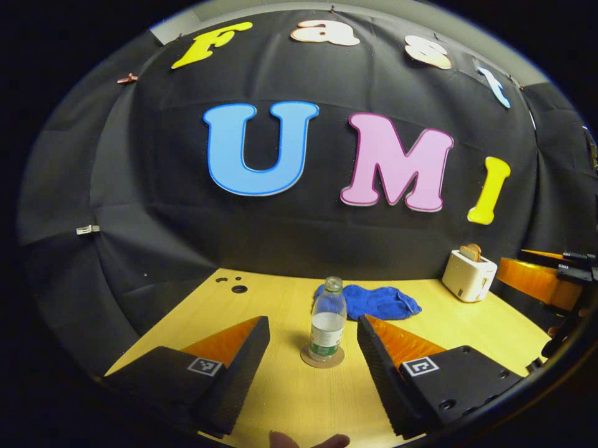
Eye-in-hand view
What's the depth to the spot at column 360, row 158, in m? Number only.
0.514
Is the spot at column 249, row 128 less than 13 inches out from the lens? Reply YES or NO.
NO
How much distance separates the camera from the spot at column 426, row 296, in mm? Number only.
583
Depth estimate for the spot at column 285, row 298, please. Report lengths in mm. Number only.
595
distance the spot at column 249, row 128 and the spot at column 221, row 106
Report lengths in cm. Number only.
13.8
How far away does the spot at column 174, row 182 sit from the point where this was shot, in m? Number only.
0.581
